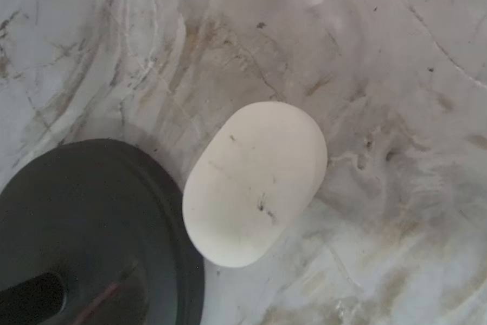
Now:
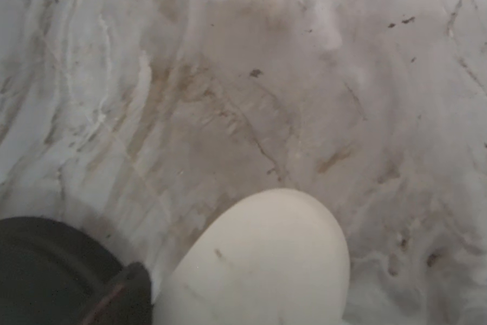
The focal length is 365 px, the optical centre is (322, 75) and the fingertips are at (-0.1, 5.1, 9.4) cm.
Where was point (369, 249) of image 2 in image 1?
[343, 150]
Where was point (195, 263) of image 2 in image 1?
[215, 146]
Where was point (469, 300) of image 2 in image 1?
[417, 185]
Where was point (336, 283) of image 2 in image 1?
[314, 158]
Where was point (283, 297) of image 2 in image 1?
[276, 163]
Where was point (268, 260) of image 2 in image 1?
[264, 141]
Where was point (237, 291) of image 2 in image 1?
[244, 161]
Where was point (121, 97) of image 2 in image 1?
[164, 48]
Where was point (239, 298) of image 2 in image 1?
[246, 165]
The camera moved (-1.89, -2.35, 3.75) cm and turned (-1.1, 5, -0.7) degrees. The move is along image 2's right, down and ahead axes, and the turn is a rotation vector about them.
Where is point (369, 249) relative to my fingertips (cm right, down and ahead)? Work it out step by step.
Match in image 1: (343, 150)
Lens distortion: small
Corrected for the turn = (343, 150) rotated by (1.1, -5, 0.7) degrees = (310, 143)
Disparity in y = 143 - 249 = -106 px
Pixels from centre = 143 - 75 = 68 px
Depth = (focal length * move down - pixels from centre * move ahead) / disparity = (365 * (-2.35) - 68 * 3.75) / (-106) = (-857.75 - 255) / (-106) = -1112.75 / (-106) = 10.5 cm
Right of the camera: about 1.4 cm
Down from the camera: about 4.7 cm
From the fingertips = (right, down, depth) - fingertips = (1.4, 4.7, 10.5) - (-0.1, 5.1, 9.4) = (1.5, -0.4, 1.1) cm
Between the fingers? maybe
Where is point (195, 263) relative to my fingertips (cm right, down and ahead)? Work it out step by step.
Match in image 1: (215, 146)
Lens distortion: small
Corrected for the turn = (215, 146) rotated by (1.1, -5, 0.7) degrees = (179, 139)
Disparity in y = 139 - 263 = -124 px
Pixels from centre = 139 - 75 = 64 px
Depth = (focal length * move down - pixels from centre * move ahead) / disparity = (365 * (-2.35) - 64 * 3.75) / (-124) = (-857.75 - 240) / (-124) = -1097.75 / (-124) = 8.9 cm
Right of the camera: about -3.1 cm
Down from the camera: about 4.3 cm
From the fingertips = (right, down, depth) - fingertips = (-3.1, 4.3, 8.9) - (-0.1, 5.1, 9.4) = (-3.0, -0.8, -0.5) cm
Between the fingers? maybe
